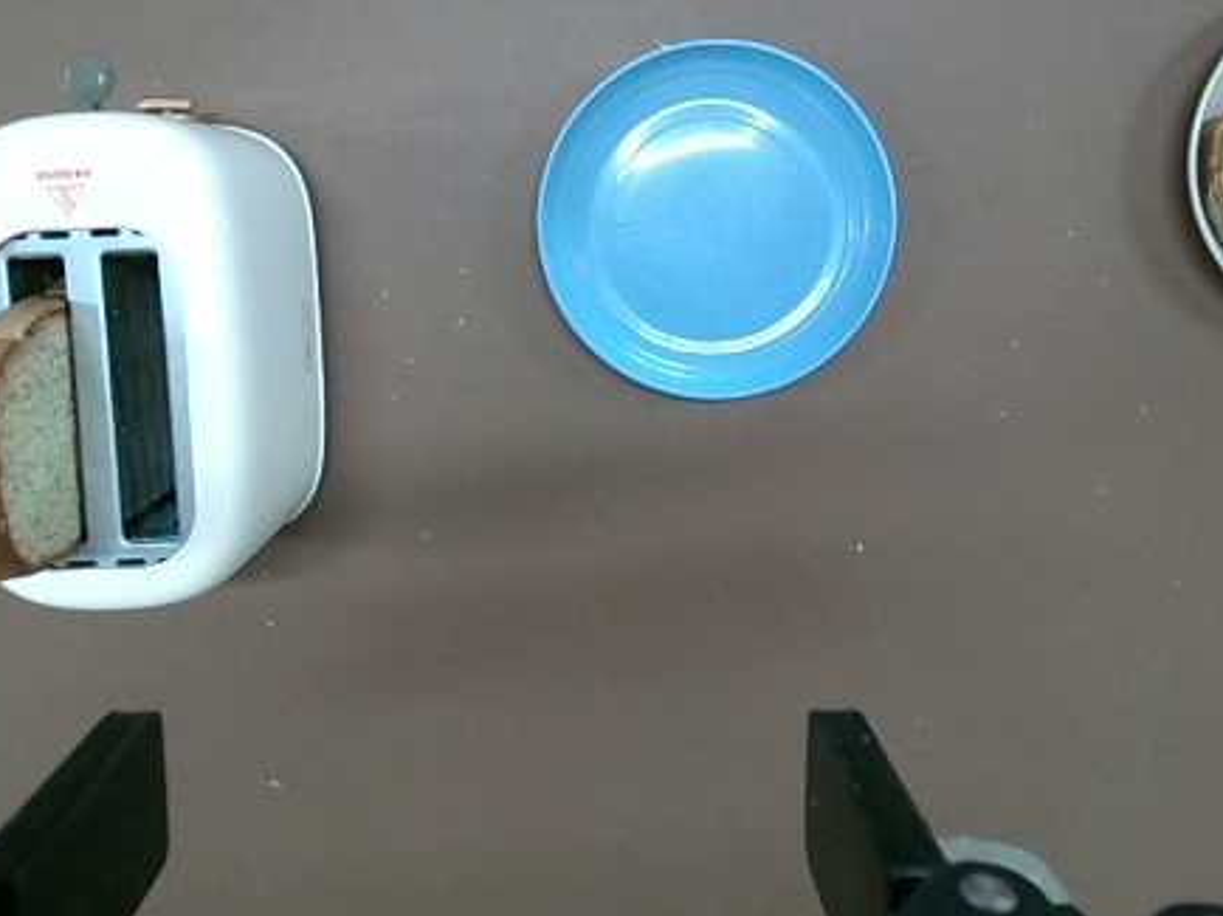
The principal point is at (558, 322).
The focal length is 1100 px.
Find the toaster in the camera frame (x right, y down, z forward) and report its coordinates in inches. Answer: -6.7, -1.9, 18.4
